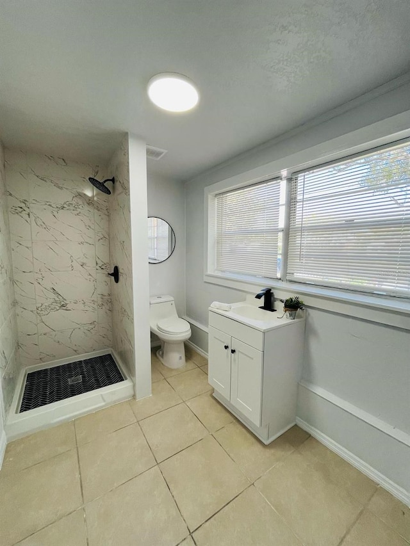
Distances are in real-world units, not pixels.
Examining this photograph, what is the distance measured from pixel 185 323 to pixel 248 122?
207 cm

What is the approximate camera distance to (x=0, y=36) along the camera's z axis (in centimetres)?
93

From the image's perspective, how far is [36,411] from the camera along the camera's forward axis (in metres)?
1.65

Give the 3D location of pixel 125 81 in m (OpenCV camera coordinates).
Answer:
(-0.44, -1.07, 1.19)

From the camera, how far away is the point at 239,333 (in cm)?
161

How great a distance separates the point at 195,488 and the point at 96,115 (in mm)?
2496

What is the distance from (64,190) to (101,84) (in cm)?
147

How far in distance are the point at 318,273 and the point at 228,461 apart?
1.47m

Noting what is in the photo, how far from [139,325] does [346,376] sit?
5.36 feet

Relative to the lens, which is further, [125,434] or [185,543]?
[125,434]

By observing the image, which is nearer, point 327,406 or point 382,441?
point 382,441

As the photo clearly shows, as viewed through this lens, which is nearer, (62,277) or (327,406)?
(327,406)

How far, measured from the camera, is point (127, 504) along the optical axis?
1154 millimetres

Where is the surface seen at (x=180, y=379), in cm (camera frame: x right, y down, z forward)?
(-26, 114, 226)

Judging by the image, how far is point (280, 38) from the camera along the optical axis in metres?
0.94

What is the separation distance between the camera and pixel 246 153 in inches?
79.8

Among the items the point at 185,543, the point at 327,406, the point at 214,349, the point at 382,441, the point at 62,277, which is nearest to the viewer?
the point at 185,543

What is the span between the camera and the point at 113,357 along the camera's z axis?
2.58 meters

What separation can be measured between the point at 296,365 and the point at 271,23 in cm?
197

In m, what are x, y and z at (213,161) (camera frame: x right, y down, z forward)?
(0.09, -1.20, 2.27)

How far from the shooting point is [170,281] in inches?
118

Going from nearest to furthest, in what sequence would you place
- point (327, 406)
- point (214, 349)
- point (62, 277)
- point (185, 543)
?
point (185, 543) → point (327, 406) → point (214, 349) → point (62, 277)

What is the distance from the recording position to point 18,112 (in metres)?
1.48
